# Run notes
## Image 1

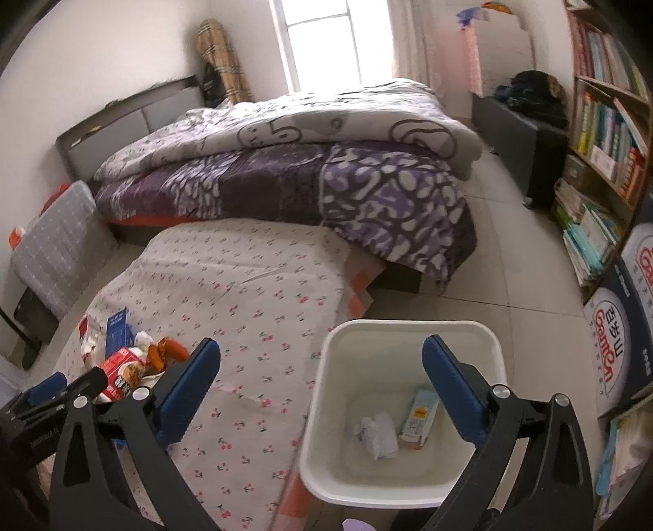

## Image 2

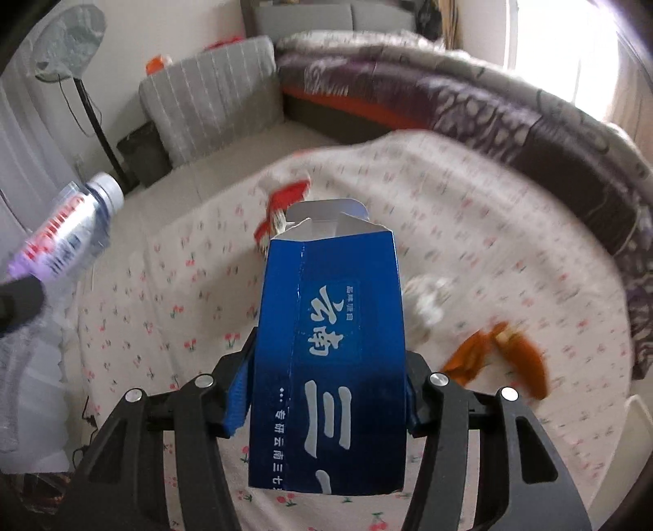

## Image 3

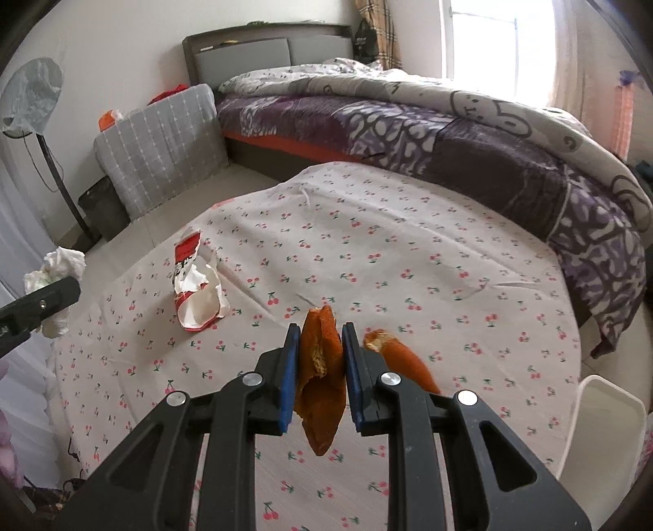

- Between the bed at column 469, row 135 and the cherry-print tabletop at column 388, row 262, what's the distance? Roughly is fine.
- about 34 cm
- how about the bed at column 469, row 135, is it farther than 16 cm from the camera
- yes
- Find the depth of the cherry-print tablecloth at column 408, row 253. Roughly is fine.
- about 29 cm
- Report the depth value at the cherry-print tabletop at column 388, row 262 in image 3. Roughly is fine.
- about 29 cm
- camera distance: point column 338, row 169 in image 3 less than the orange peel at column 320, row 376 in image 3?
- no
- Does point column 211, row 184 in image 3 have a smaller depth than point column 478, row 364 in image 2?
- no
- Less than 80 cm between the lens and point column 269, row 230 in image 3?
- yes
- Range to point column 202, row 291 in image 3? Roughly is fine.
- about 24 cm
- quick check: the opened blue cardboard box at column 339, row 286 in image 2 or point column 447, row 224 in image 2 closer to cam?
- the opened blue cardboard box at column 339, row 286 in image 2
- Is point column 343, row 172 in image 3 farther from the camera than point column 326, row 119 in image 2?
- no
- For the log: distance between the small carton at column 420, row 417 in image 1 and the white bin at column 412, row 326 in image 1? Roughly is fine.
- about 21 cm
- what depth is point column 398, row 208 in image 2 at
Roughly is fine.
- about 27 cm
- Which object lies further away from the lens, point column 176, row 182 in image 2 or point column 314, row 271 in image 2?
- point column 176, row 182 in image 2
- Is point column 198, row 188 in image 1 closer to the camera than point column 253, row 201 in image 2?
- no
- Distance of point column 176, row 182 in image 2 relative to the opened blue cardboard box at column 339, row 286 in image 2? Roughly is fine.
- about 115 cm
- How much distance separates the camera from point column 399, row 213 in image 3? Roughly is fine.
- about 34 cm
